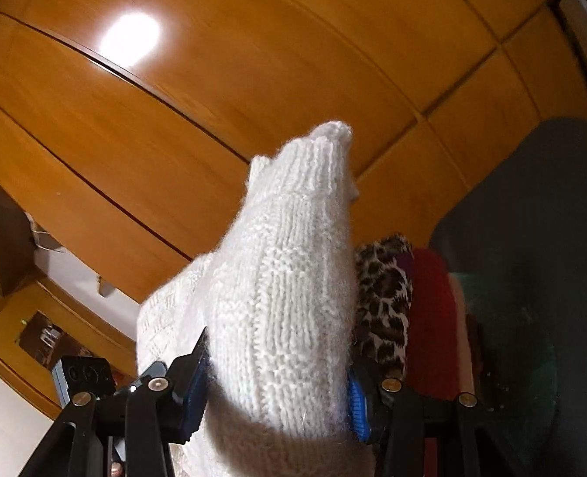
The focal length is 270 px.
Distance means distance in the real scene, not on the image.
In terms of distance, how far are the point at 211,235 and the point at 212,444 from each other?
737 mm

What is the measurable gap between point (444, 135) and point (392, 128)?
0.147m

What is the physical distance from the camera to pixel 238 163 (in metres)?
0.659

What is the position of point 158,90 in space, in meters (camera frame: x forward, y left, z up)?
(0.561, 0.343, 0.399)

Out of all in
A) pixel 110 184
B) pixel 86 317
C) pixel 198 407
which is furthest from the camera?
pixel 86 317

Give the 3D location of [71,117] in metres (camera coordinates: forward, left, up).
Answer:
(0.579, 0.705, 0.419)

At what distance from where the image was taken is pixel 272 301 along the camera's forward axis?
0.098 metres

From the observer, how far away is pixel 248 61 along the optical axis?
1.733ft

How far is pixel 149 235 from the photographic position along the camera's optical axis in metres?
0.790

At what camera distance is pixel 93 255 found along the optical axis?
2.827 ft

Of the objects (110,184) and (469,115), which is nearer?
(469,115)

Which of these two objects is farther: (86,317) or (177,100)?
(86,317)

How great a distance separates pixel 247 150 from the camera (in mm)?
650

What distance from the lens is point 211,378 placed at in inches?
3.53

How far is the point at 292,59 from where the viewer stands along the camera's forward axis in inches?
20.51

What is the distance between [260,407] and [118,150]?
82.8 centimetres

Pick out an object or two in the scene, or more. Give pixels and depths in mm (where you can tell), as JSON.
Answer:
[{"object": "wooden wardrobe", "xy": [231, 86], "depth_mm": 563}, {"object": "red garment", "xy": [432, 326]}, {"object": "leopard-print garment", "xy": [384, 304]}]

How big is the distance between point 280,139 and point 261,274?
1.921 feet
